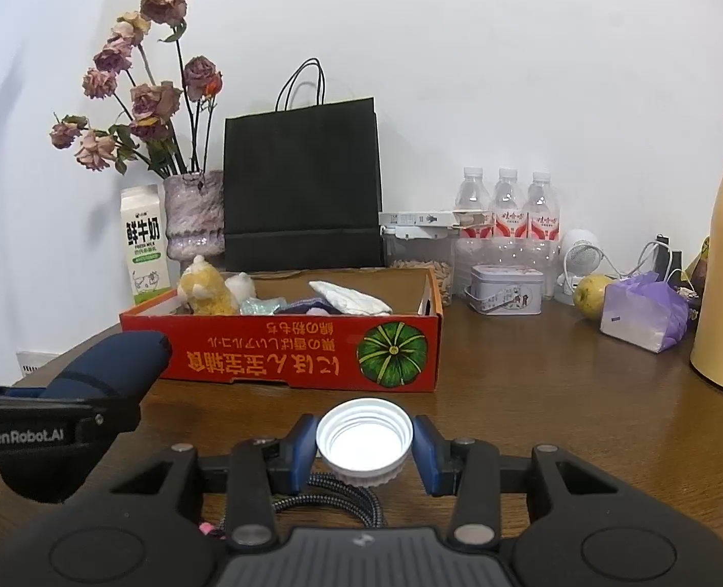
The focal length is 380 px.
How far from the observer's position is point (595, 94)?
54.7 cm

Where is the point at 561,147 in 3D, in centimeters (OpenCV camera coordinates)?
(36.0, -27.6, 58.5)

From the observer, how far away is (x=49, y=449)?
3.66 inches

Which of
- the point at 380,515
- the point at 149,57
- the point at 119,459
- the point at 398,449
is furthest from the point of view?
the point at 149,57

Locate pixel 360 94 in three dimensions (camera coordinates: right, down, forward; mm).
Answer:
(-3, -359, 613)

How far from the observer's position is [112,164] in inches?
27.29

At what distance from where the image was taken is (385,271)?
516mm

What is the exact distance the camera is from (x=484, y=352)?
39.7cm

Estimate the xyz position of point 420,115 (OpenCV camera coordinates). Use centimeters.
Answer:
(10.1, -31.6, 61.0)

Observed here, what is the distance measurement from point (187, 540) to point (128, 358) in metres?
0.178

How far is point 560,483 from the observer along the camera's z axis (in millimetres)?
65

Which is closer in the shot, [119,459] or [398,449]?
[398,449]

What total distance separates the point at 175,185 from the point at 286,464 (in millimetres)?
595

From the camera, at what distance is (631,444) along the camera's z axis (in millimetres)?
211

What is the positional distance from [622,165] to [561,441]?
60.9 cm

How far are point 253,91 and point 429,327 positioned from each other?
0.593 m

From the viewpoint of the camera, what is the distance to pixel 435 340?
30.0 centimetres

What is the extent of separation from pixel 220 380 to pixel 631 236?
0.739m

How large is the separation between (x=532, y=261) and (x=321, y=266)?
1.138 feet

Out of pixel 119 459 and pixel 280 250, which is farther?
pixel 280 250

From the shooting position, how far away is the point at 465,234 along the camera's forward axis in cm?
58.5

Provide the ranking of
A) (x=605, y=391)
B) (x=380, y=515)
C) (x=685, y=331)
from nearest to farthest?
(x=380, y=515) → (x=605, y=391) → (x=685, y=331)

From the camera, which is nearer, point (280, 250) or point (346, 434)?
point (346, 434)
